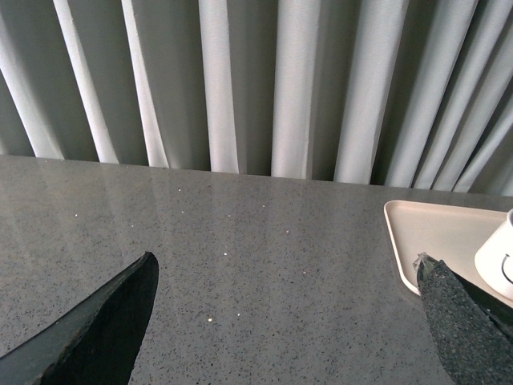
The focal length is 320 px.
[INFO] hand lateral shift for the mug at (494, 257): right 29.6 cm
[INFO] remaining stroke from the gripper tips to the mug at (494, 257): 23.4 cm
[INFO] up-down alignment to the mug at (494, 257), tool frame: down 19.9 cm
